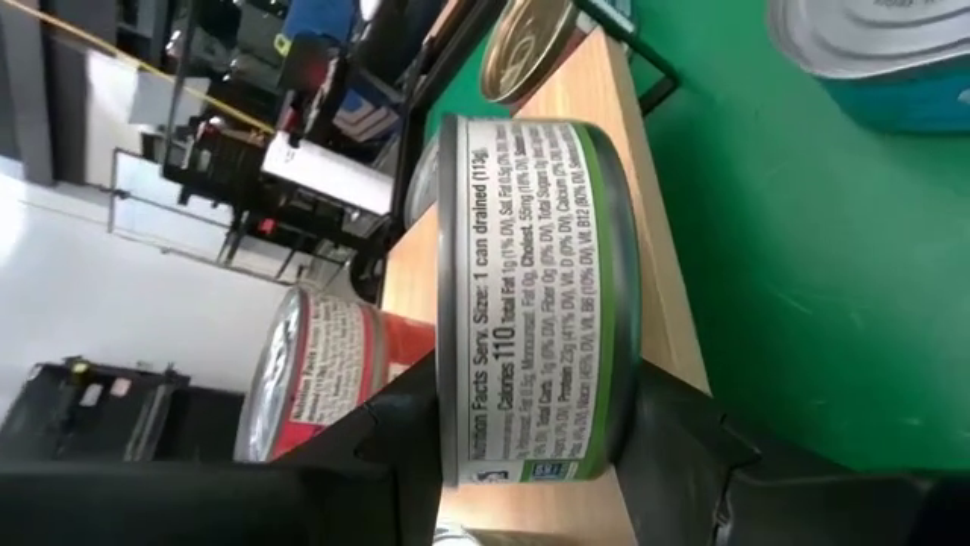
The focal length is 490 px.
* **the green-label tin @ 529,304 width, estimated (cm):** 3.3
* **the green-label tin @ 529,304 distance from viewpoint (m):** 0.079
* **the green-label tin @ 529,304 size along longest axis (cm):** 6.9
